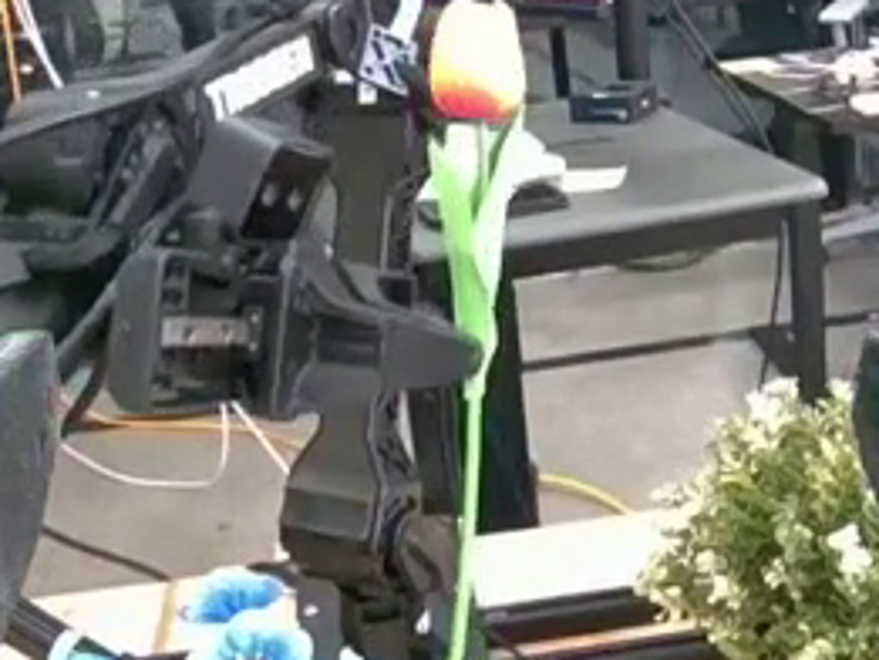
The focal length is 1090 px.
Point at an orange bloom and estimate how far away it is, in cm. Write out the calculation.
Pixel: (473, 65)
Endpoints: (476, 1), (476, 119)
Span in the image = 119 - 1 = 118 px
True span ≈ 4.4 cm
Depth = focal length * true span / span in the image = 1090 * 4.4 / 118 = 40.6 cm
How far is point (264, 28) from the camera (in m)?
0.58
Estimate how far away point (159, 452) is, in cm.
276.6
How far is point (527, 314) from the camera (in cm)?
339.8
